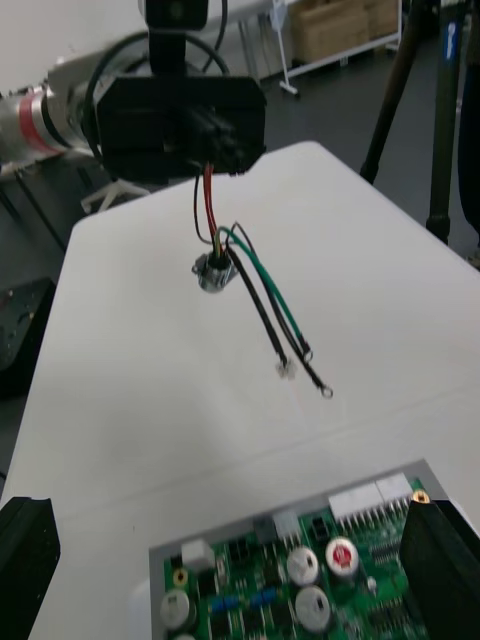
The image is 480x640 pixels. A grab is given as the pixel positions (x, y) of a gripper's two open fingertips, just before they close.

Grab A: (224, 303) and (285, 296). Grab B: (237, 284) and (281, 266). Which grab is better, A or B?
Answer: B

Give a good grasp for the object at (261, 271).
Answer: [[248, 285], [276, 273]]

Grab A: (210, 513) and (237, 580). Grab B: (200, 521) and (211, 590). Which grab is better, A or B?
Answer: B

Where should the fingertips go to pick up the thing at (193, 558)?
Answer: [[191, 522], [213, 593]]

